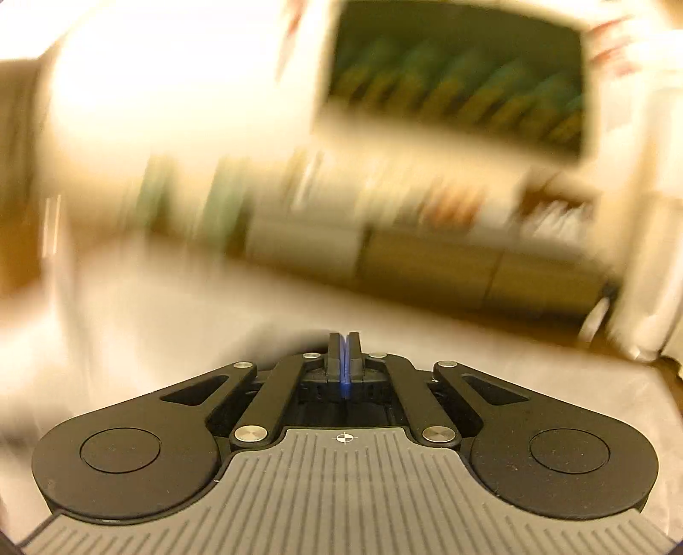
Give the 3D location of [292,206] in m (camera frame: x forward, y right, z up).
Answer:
(1.430, -0.260, 0.307)

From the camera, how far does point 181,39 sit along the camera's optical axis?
1569 mm

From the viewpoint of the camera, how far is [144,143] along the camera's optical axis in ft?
6.374

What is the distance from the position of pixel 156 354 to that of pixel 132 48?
2845mm

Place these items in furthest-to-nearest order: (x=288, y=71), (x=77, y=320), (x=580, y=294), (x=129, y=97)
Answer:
(x=129, y=97)
(x=288, y=71)
(x=580, y=294)
(x=77, y=320)

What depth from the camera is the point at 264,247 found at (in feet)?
5.060

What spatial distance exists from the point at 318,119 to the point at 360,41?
19.03 inches

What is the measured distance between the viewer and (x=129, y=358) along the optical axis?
1.191ft

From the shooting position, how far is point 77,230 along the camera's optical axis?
2008 millimetres

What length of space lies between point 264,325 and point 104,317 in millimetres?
298

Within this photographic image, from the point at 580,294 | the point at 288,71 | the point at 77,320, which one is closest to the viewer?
the point at 77,320

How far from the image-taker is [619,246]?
1.250 metres

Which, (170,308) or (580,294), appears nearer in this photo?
(170,308)

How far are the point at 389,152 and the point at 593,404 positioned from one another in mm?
1433

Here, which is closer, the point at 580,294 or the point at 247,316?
the point at 247,316

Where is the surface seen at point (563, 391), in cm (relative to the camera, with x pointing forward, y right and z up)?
(38.0, 32.7, -18.0)

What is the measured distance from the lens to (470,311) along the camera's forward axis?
1298 millimetres

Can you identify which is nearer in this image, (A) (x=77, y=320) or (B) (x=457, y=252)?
(A) (x=77, y=320)

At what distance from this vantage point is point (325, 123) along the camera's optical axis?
155.1 centimetres

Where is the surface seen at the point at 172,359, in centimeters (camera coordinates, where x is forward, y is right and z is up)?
(38.3, -24.5, -12.0)

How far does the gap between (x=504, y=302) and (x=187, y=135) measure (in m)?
2.125

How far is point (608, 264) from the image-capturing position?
1.307 meters

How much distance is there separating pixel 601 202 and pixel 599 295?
0.528 m
